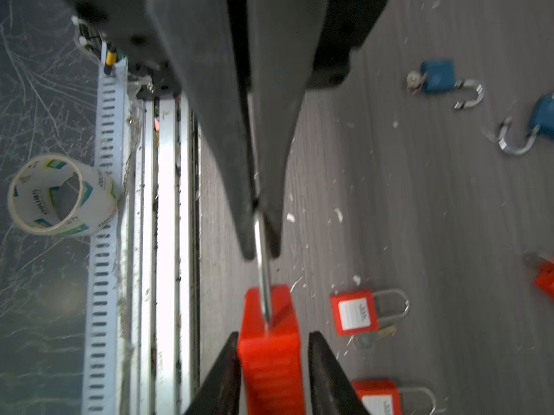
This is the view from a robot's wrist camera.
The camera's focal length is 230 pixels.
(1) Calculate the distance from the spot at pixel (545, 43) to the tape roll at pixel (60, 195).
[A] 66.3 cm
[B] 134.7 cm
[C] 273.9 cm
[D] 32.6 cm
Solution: A
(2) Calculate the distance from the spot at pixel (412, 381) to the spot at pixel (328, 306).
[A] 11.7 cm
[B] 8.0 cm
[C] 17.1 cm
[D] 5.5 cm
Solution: A
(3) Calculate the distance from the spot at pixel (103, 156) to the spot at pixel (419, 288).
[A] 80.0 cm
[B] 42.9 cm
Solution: B
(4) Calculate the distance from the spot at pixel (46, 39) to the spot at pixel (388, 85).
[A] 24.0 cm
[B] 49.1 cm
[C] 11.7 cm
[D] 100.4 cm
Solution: B
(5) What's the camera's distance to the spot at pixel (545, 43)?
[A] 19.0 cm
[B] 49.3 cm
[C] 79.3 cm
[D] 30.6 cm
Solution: D
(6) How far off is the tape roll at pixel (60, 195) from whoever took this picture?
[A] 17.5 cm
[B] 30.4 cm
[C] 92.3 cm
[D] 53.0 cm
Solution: B
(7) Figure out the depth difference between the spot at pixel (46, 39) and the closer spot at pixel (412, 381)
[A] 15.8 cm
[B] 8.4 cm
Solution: B
